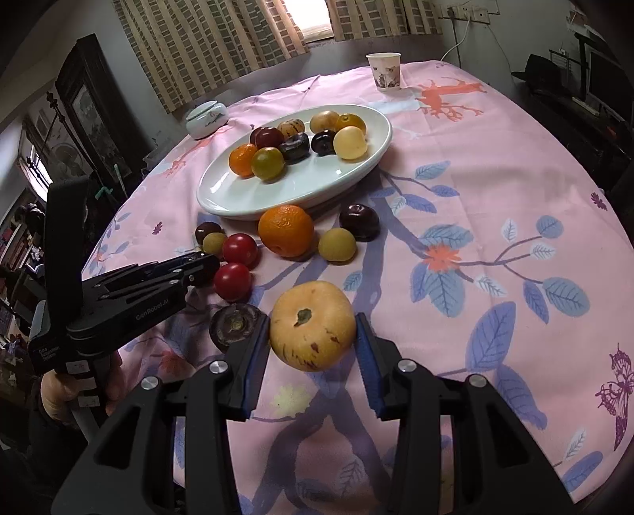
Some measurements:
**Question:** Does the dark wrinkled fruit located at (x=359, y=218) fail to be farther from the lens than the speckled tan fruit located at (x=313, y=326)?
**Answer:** no

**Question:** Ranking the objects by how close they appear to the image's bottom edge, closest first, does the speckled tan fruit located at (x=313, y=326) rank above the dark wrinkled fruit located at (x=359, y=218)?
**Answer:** yes

